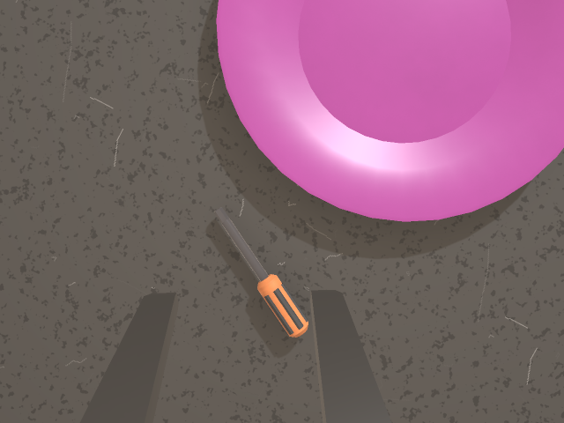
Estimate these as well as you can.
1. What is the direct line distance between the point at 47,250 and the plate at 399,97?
28.7 centimeters
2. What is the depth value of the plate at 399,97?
30.4 centimeters
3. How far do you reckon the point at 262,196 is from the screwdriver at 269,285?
6.5 centimeters
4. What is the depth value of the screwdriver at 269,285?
29.6 centimeters
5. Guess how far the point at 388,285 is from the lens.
31.3 centimeters
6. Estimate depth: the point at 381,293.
31.3 centimeters
